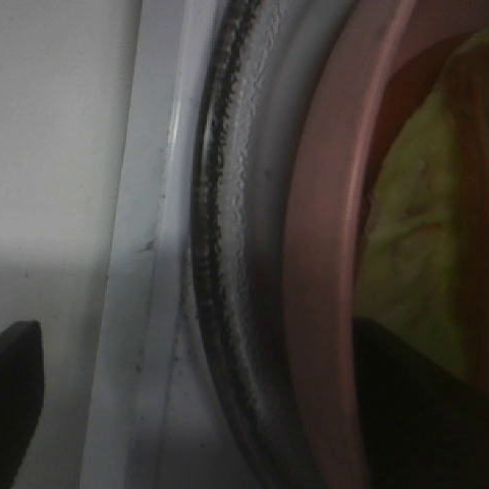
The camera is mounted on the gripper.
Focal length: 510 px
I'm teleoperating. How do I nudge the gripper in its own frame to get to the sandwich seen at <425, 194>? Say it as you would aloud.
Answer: Six centimetres right, three centimetres up, two centimetres forward.
